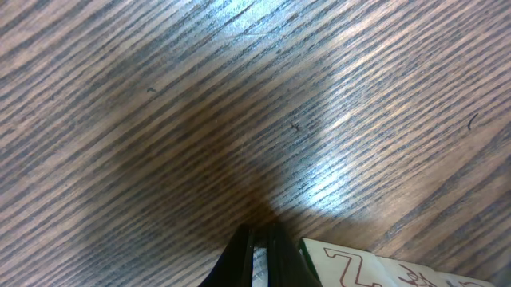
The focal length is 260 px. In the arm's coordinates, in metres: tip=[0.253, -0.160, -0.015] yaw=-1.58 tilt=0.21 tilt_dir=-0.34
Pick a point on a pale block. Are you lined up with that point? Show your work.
Pale block: at (346, 267)
Spot straight below the gripper: (253, 234)
Offset right in the image ≈ 0.031 m
Offset up in the image ≈ -0.006 m
Image right, in the arm's axes = (cos(yaw), sin(yaw)) = (cos(-1.58), sin(-1.58)) = (-0.009, -1.000)
Image up, in the arm's axes = (-sin(yaw), cos(yaw)) = (1.000, -0.009)
Move = offset right * image right + offset up * image up = 0.031 * (-0.009, -1.000) + (-0.006) * (1.000, -0.009) = (-0.006, -0.031) m
Target = tip + move = (0.253, -0.160) + (-0.006, -0.031) = (0.247, -0.191) m
Distance to move = sqrt((-0.006)^2 + (-0.031)^2) = 0.032 m
Lined up (within 0.02 m)? 0.032 >= 0.02, so no
